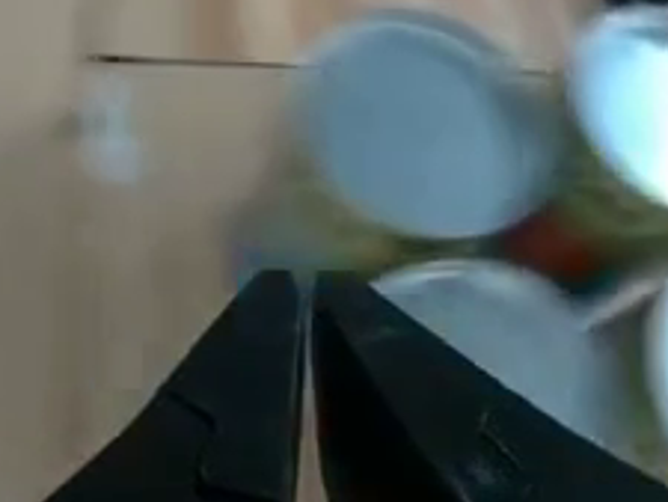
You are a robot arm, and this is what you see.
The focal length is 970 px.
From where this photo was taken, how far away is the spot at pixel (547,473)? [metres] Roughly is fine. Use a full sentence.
The camera is separated from the spot at pixel (547,473) by 0.07 m.

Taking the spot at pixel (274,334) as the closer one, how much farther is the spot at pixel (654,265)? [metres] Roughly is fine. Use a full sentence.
Subtracting the depth of the spot at pixel (274,334) from that of the spot at pixel (654,265) gives 0.20 m.

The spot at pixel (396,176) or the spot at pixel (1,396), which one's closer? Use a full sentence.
Comparing how far the spot at pixel (1,396) and the spot at pixel (396,176) are from the camera, the nearer is the spot at pixel (396,176).

